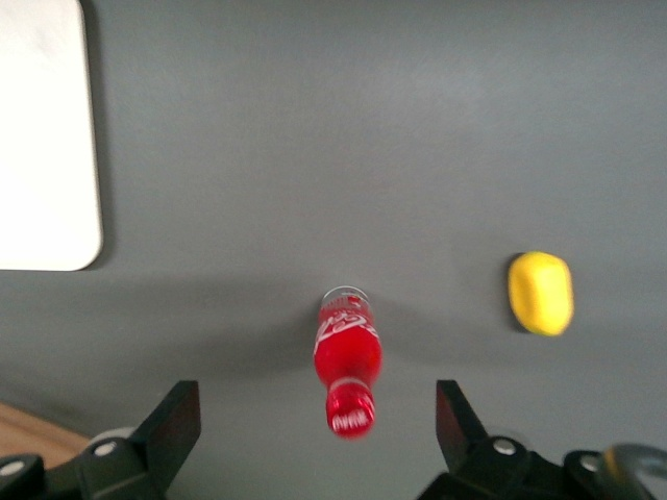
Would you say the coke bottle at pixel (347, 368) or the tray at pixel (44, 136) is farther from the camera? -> The tray
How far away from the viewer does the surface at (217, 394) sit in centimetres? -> About 40.9 centimeters
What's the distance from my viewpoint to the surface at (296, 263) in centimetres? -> About 38.8 centimeters
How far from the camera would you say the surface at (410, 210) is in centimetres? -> About 38.1 centimeters
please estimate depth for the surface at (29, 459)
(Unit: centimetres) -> About 9.4 centimeters
